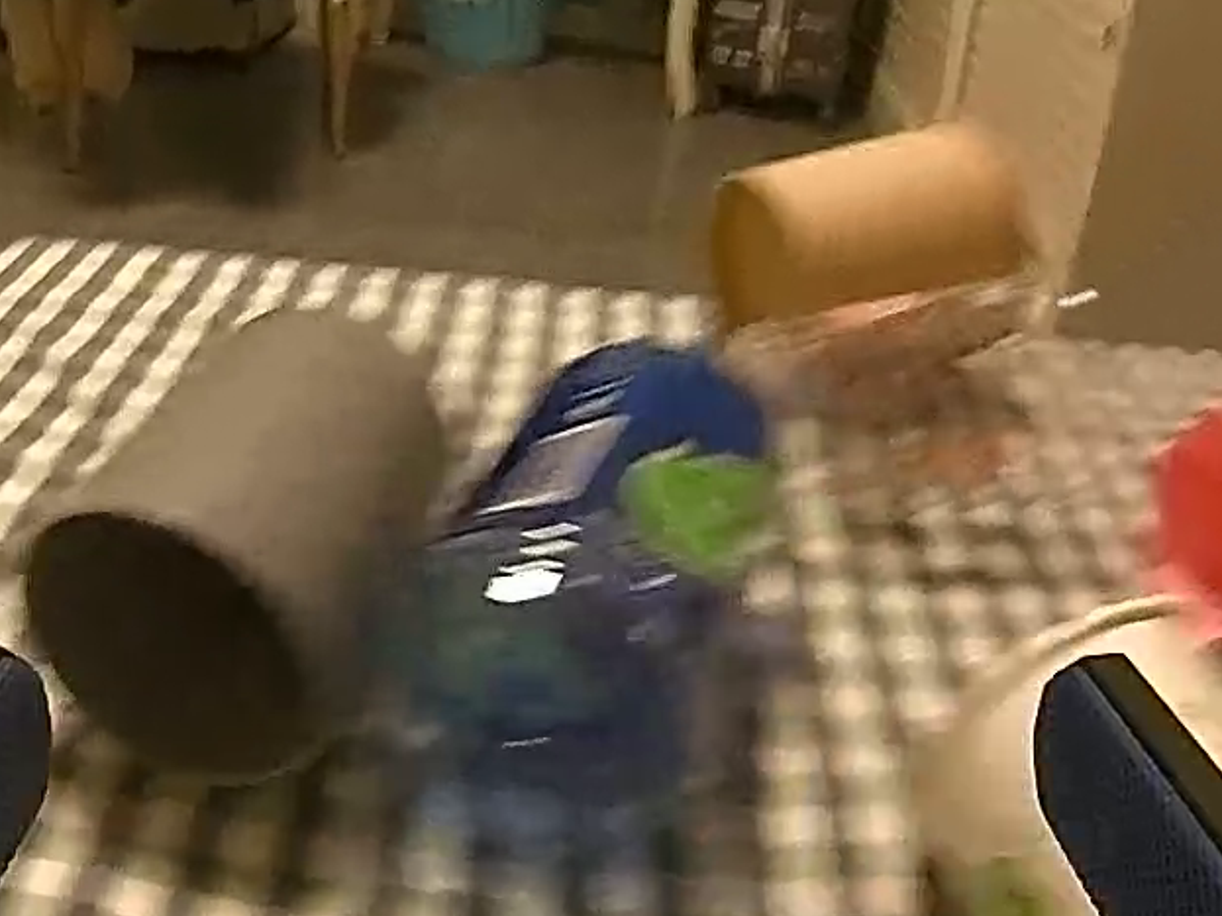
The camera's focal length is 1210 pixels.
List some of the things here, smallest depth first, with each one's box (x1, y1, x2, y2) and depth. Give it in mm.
1. blue plastic bottle: [408, 341, 765, 861], 203 mm
2. gray cylinder: [25, 312, 447, 783], 266 mm
3. clear plastic bag: [722, 277, 1053, 518], 315 mm
4. brown cardboard roll: [710, 124, 1034, 330], 383 mm

